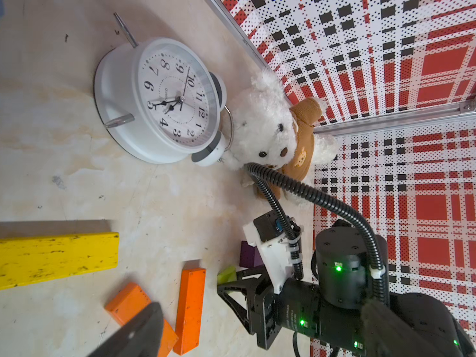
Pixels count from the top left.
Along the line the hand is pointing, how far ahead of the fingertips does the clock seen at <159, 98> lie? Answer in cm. roughly 15 cm
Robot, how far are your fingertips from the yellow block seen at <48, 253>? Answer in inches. roughly 7 in
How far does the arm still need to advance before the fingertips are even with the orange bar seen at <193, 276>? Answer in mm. roughly 136 mm
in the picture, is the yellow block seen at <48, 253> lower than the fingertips no
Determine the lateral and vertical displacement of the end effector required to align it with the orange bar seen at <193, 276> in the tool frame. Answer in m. left 0.09 m and down 0.13 m
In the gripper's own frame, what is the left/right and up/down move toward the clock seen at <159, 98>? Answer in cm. left 10 cm and up 7 cm
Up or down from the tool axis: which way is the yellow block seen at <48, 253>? down
